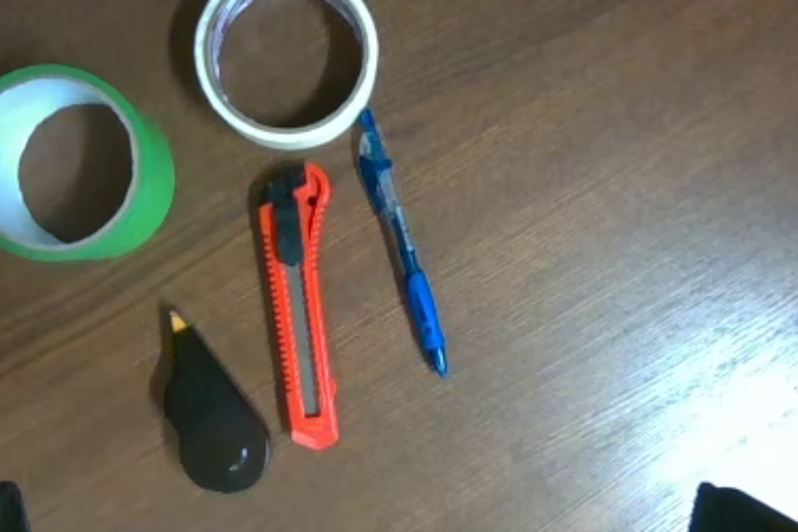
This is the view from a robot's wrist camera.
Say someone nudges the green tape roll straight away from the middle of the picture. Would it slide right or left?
left
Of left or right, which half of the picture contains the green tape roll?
left
